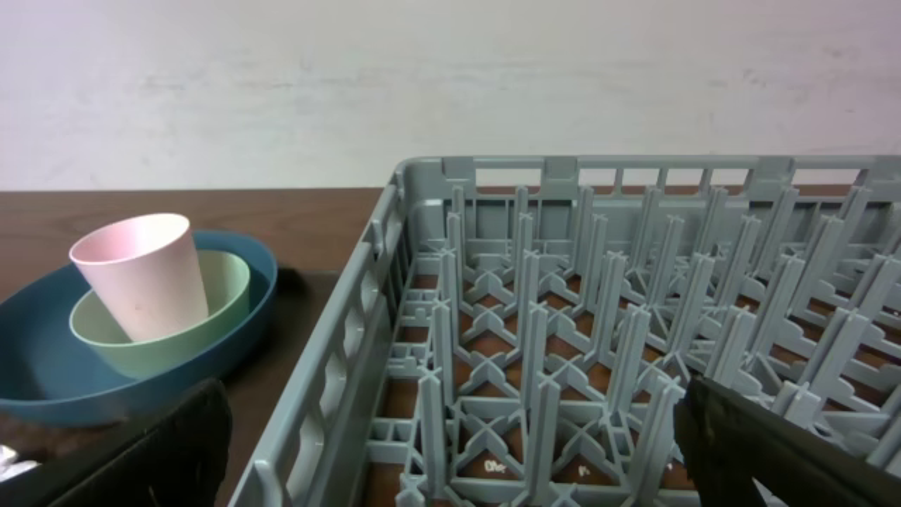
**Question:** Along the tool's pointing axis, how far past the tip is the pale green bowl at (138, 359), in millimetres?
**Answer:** 162

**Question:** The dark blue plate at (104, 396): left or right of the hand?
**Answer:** left

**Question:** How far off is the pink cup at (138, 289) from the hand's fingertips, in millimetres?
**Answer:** 293

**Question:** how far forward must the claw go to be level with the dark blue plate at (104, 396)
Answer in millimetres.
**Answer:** 125

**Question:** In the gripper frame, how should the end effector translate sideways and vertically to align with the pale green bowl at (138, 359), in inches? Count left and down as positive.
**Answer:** (7.8, 4.4)

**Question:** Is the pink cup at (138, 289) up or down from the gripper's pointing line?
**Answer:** down

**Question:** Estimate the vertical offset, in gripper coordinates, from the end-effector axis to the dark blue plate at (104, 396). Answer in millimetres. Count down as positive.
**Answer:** 109

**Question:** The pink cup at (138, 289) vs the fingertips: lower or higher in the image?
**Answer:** higher

